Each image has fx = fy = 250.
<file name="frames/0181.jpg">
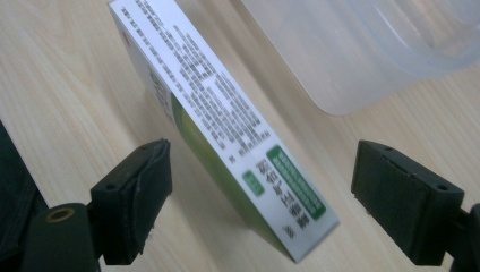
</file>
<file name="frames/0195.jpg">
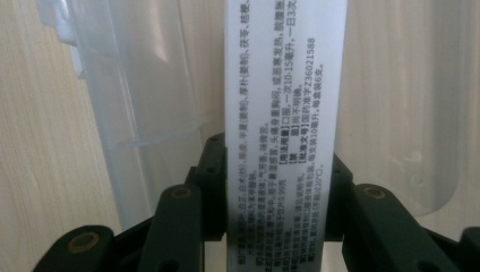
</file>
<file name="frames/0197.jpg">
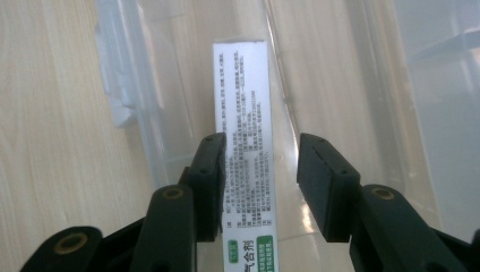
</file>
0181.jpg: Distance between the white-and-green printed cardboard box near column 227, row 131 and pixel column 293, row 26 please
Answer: ~17.8 cm
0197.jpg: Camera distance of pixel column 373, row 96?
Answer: ~22.2 cm
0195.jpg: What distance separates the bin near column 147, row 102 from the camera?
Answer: ~17.0 cm
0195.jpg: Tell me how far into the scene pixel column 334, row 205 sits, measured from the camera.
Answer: ~7.9 cm
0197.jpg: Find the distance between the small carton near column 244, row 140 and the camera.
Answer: ~12.1 cm
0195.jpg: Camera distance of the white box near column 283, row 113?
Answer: ~6.6 cm
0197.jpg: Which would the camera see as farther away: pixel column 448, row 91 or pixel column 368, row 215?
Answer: Pixel column 448, row 91
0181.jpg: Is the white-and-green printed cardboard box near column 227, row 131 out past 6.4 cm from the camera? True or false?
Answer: True
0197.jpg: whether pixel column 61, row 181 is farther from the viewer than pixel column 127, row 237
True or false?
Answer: True
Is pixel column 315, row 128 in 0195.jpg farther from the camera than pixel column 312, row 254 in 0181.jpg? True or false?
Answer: False
